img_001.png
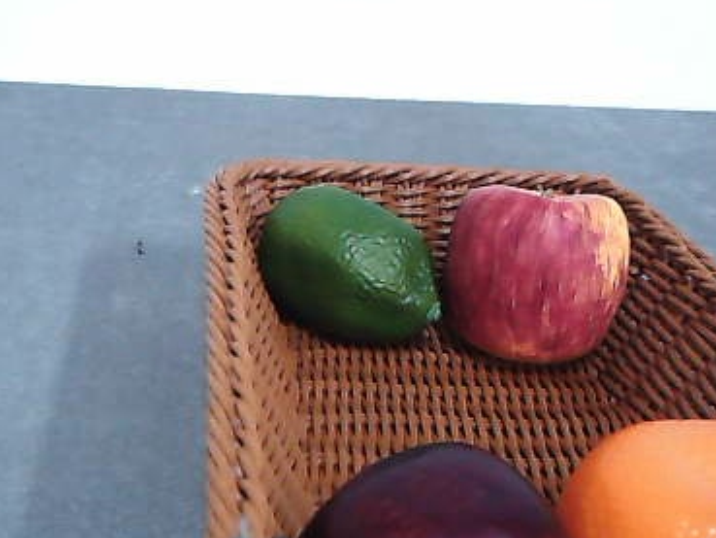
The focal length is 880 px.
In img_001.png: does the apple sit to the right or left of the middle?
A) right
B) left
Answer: A
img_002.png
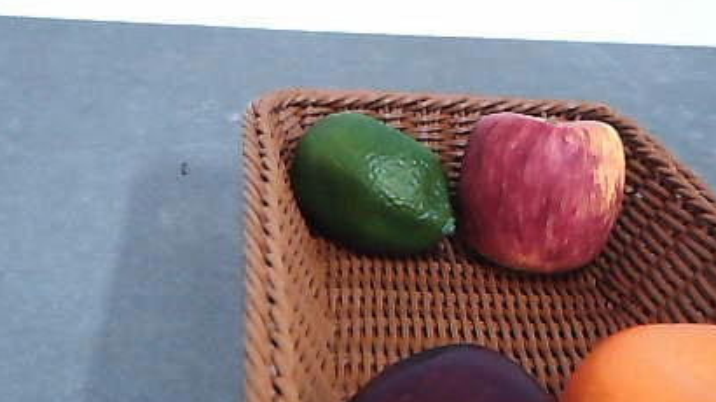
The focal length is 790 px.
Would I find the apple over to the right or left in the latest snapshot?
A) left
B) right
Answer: B
